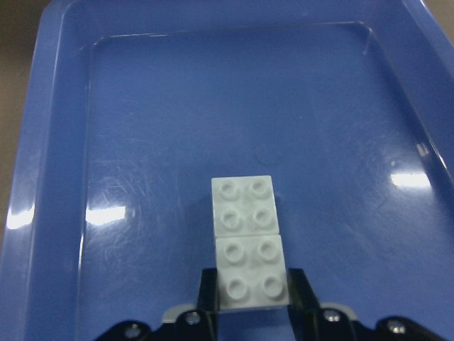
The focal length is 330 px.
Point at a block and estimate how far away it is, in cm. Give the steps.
Pixel: (243, 199)
Edge pixels: (212, 208), (275, 204)
Size in the image = sqrt((275 - 212)^2 + (208 - 204)^2) = 63 px
True size ≈ 3.2 cm
Distance = focal length * true size / size in the image = 330 * 3.2 / 63 = 16.8 cm
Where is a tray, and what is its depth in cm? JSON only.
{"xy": [157, 99], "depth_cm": 22.3}
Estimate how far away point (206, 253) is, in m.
0.175
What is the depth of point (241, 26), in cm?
25.8
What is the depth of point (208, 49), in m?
0.247
